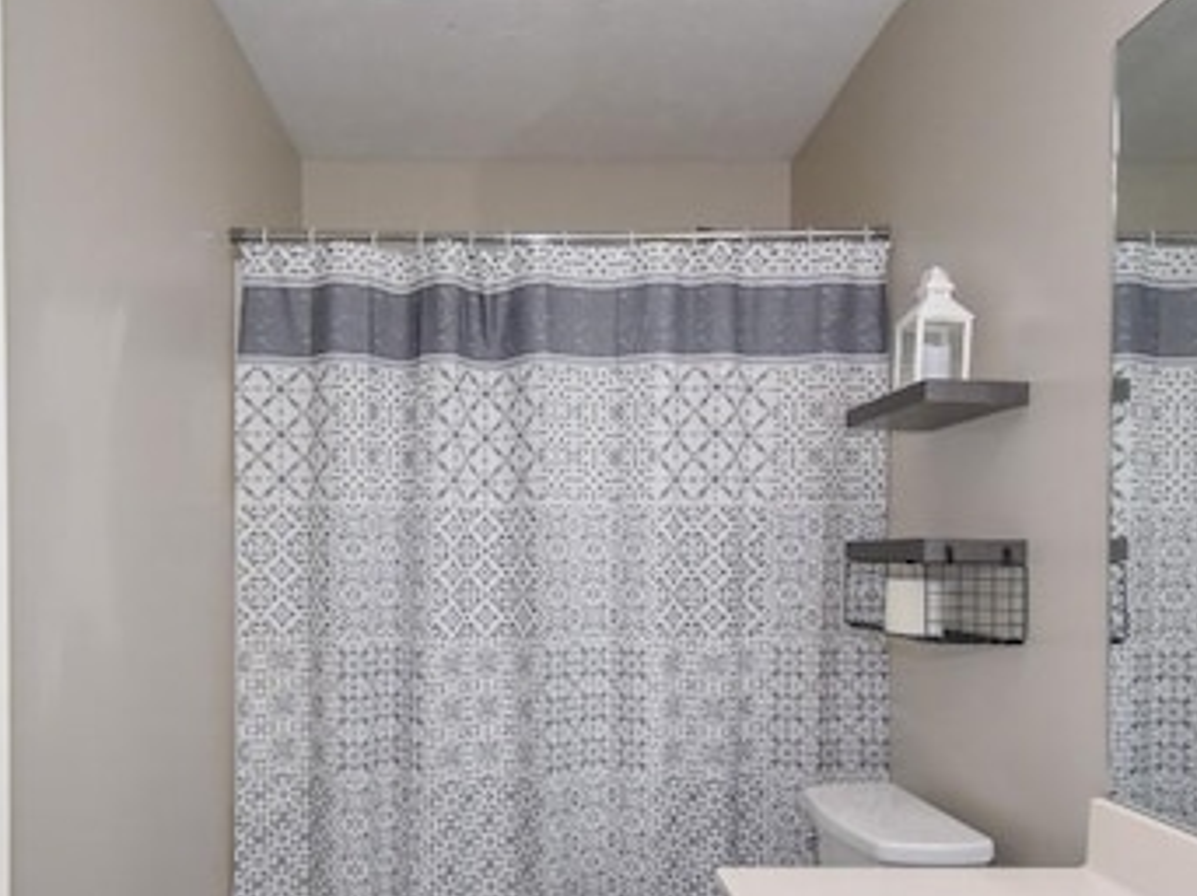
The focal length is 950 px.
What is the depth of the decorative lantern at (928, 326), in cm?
163.9
